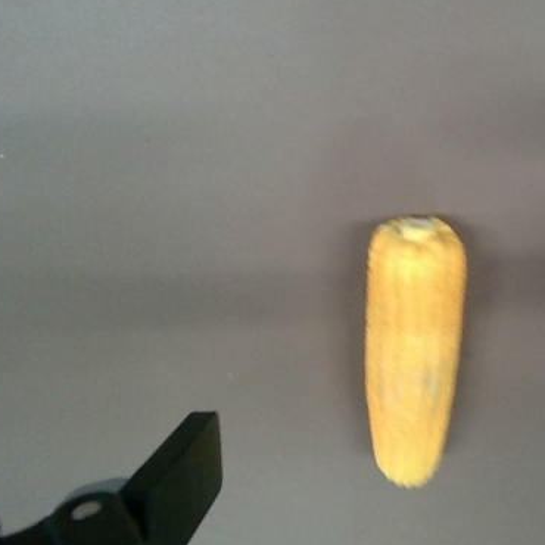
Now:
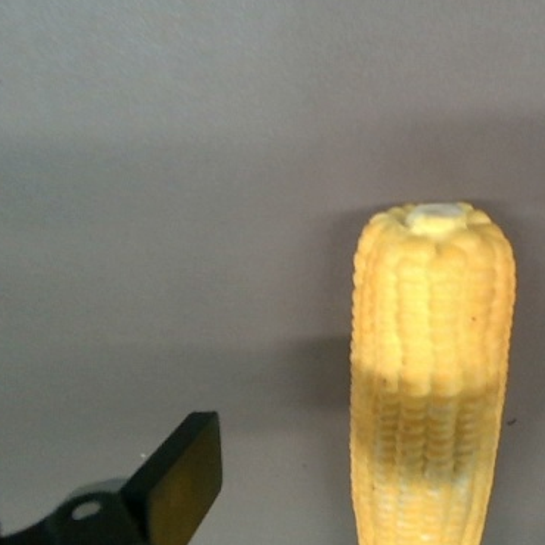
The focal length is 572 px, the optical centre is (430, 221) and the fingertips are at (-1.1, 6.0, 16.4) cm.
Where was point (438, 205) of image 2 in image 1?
[418, 219]
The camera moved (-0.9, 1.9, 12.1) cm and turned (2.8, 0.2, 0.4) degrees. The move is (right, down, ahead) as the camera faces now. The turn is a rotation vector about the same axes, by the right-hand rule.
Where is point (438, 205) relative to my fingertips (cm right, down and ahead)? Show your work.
In image 1: (418, 219)
Lens distortion: small
Corrected for the turn = (418, 219) rotated by (-2.8, -0.2, -0.4) degrees = (416, 247)
Shift in y = 247 - 205 = 42 px
Pixels from centre = 247 - 221 = 26 px
Depth = (focal length · move down - pixels from centre · move ahead) / shift = (572 · 1.9 - 26 · 12.1) / 42 = (1086.8 - 314.6) / 42 = 772.2 / 42 = 18.4 cm
Right of the camera = (x - centre x) · depth / focal length = (438 - 430) · 18.4 / 572 = 0.3 cm
Down from the camera = (y - centre y) · depth / focal length = (205 - 221) · 18.4 / 572 = -0.5 cm
From the fingertips = (right, down, depth) - fingertips = (0.3, -0.5, 18.4) - (-1.1, 6.0, 16.4) = (1.4, -6.5, 2.0) cm
Would the fingertips close on that exact spot? no
